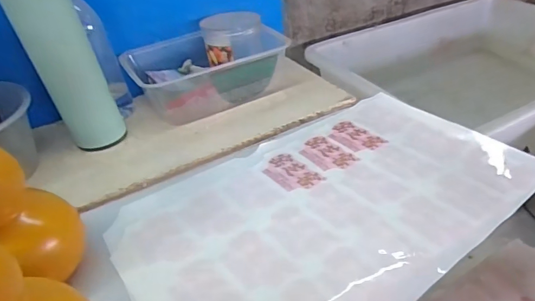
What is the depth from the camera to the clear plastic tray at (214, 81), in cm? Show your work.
Opposite edges: (135, 82), (288, 39)
Real span across the view ≈ 22.5 cm
Span in the image = √((288 − 135)² + (82 − 39)²) = 159 px
Focal length ≈ 400 px
Depth = focal length × real span ÷ span in the image = 400 × 22.5 ÷ 159 = 56.6 cm
